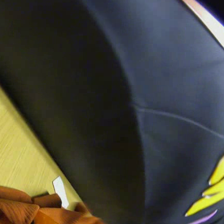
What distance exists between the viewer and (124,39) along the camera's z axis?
19.1cm

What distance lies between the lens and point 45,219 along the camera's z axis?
0.306 ft

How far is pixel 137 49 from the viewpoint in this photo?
0.201 metres

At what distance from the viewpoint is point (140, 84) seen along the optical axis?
22.4 cm

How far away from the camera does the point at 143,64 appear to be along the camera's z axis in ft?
0.698

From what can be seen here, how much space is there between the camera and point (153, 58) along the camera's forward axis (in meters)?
0.210

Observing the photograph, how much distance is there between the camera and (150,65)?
0.704ft

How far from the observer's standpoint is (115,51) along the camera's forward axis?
0.649 ft
